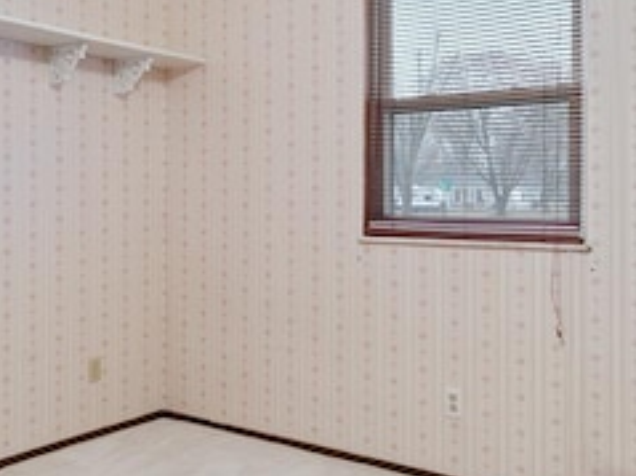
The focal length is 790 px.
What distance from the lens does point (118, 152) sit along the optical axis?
3.92 metres

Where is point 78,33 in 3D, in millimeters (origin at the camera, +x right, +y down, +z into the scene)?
(-1050, -899, 3350)

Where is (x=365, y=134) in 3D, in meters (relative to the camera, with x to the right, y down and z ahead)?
(0.21, -0.47, 3.53)

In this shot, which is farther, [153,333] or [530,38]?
[153,333]

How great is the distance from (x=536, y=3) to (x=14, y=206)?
2.36 meters

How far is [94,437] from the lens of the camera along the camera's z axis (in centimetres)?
384

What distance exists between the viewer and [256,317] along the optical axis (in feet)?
12.8

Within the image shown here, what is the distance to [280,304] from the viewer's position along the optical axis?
3.83m

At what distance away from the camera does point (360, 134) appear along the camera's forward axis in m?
3.54

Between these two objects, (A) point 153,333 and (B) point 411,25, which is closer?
(B) point 411,25

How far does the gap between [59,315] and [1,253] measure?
44 cm

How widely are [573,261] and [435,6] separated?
1215 millimetres

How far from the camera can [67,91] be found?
144 inches

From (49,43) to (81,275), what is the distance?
43.3 inches

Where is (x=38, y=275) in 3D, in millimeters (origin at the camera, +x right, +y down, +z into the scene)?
(-1278, 164, 3558)

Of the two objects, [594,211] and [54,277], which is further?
[54,277]

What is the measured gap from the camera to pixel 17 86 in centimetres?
341

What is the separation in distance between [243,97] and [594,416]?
2.12 meters

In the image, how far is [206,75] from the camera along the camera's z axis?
13.2 ft

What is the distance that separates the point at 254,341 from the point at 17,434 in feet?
3.80

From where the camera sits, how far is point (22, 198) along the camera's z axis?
11.4ft
